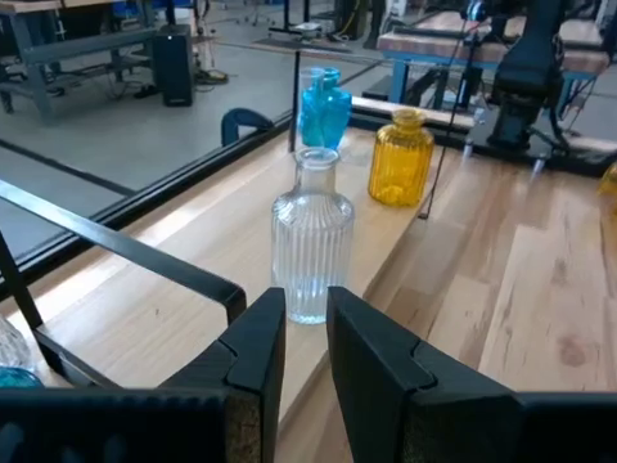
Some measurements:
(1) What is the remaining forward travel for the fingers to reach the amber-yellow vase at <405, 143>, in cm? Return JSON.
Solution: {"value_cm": 35}
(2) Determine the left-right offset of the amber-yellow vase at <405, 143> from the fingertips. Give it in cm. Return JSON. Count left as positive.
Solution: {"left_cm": -13}
